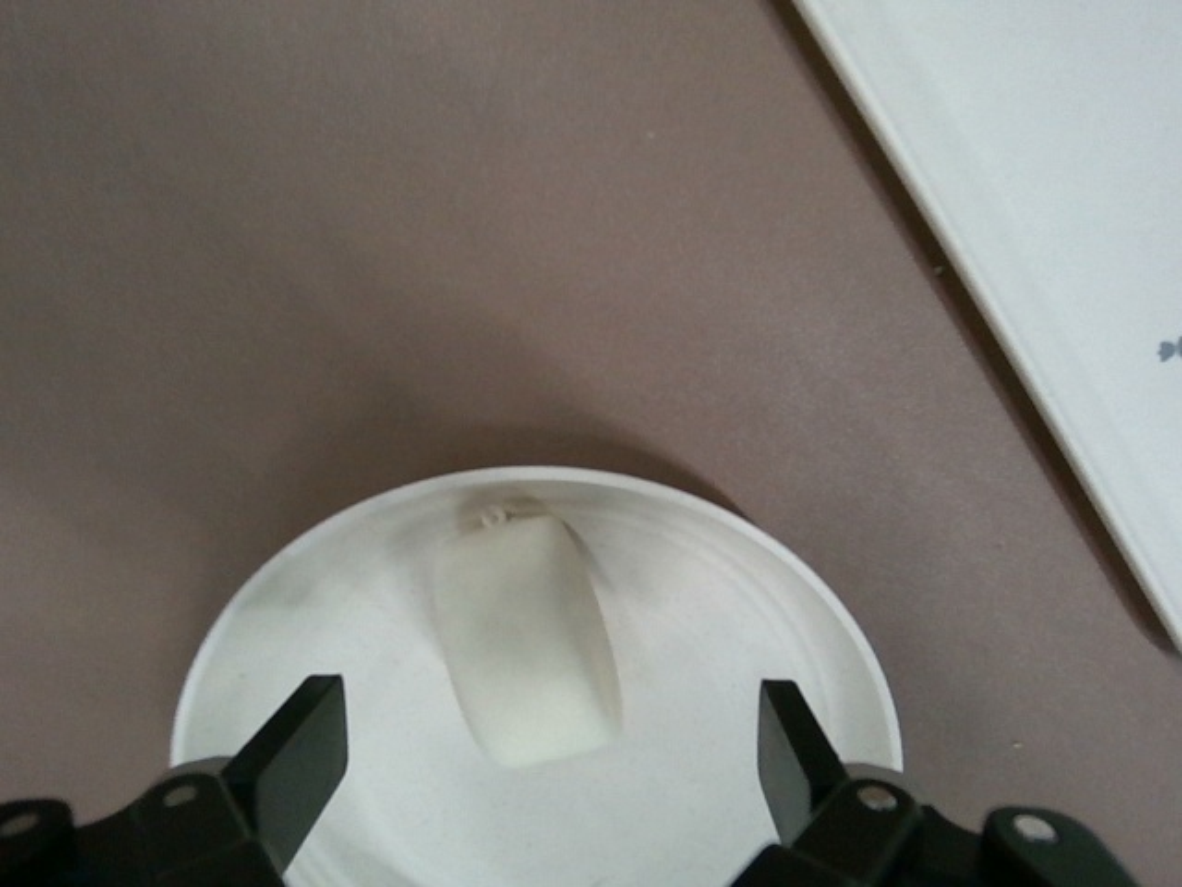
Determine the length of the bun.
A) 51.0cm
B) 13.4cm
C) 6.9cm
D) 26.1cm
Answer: C
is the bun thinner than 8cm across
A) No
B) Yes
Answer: B
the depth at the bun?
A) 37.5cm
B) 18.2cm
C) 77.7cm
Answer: B
